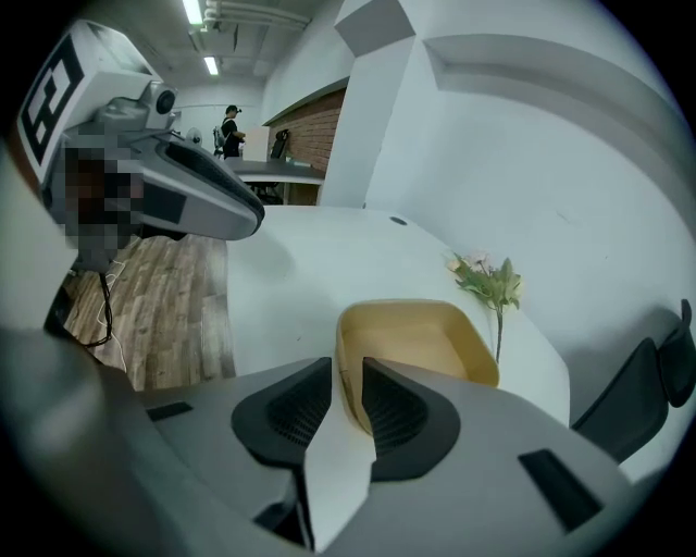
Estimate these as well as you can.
what depth is the flower sprig near (489, 282) at
Roughly 292 mm from the viewpoint.
what depth is pixel (463, 348) at
Roughly 162 mm from the viewpoint.
what depth is pixel (434, 325) at
Roughly 190 mm from the viewpoint.
what depth is pixel (211, 369) at
Roughly 648 mm from the viewpoint.
what depth is pixel (252, 177) at
Roughly 874 mm from the viewpoint.
what depth is pixel (434, 292) at
Roughly 283 mm from the viewpoint.
